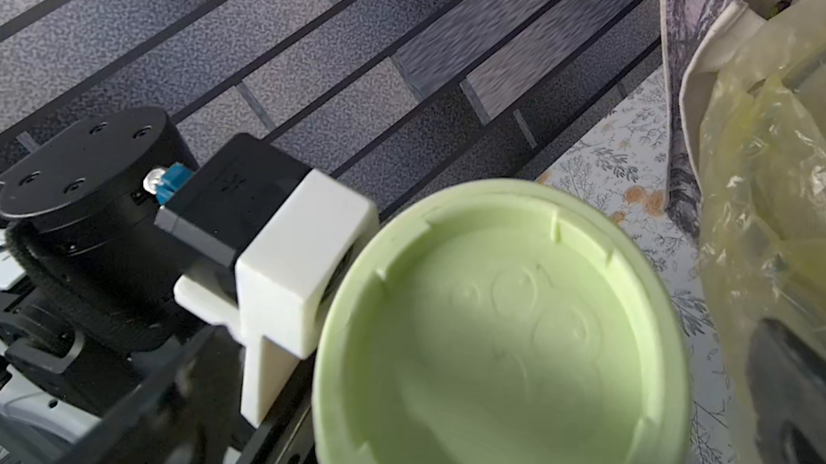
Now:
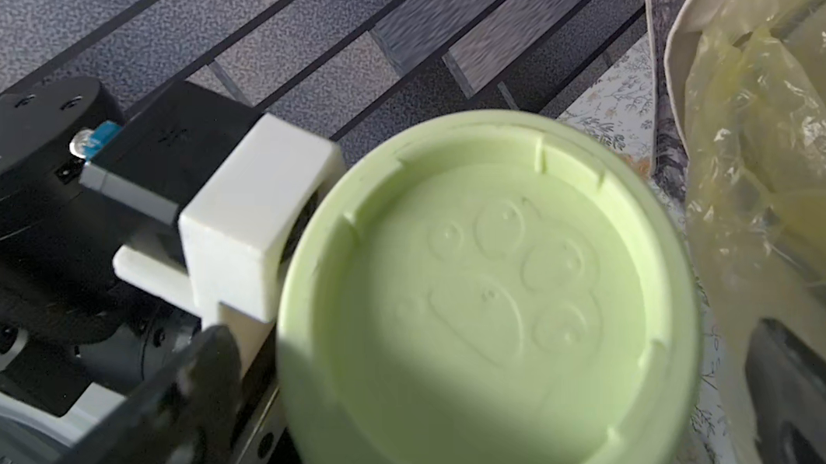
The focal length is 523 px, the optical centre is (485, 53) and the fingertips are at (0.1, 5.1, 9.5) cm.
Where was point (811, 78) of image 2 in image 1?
[821, 128]
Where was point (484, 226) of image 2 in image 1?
[500, 289]
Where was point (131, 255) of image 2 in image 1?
[190, 285]
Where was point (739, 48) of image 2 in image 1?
[752, 96]
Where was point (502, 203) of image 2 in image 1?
[518, 268]
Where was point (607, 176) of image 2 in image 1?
[615, 253]
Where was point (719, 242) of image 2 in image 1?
[731, 284]
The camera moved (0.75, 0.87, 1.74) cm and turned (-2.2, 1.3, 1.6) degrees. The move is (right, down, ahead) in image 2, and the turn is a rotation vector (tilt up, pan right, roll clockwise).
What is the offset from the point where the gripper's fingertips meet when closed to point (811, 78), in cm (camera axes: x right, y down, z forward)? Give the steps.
Match in image 1: (821, 128)
Lens distortion: small, but non-square pixels can throw off triangulation
Depth by eye ≈ 24.8 cm
Right of the camera = (x - centre x) × depth / focal length = (811 - 485) × 24.8 / 523 = 15.5 cm
Down from the camera = (y - centre y) × depth / focal length = (78 - 53) × 24.8 / 523 = 1.2 cm
From the fingertips = (right, down, depth) - fingertips = (15.5, 1.2, 24.8) - (0.1, 5.1, 9.5) = (15.4, -3.9, 15.3) cm
Would closing now pinch that exact spot? no
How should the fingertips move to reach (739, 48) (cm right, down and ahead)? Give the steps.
Match in image 1: (752, 96)
Lens distortion: small, but non-square pixels can throw off triangulation
Depth by eye ≈ 27.0 cm
Right of the camera = (x - centre x) × depth / focal length = (739 - 485) × 27.0 / 523 = 13.1 cm
Down from the camera = (y - centre y) × depth / focal length = (48 - 53) × 27.0 / 523 = -0.3 cm
From the fingertips = (right, down, depth) - fingertips = (13.1, -0.3, 27.0) - (0.1, 5.1, 9.5) = (13.0, -5.4, 17.5) cm
Would closing now pinch that exact spot? no
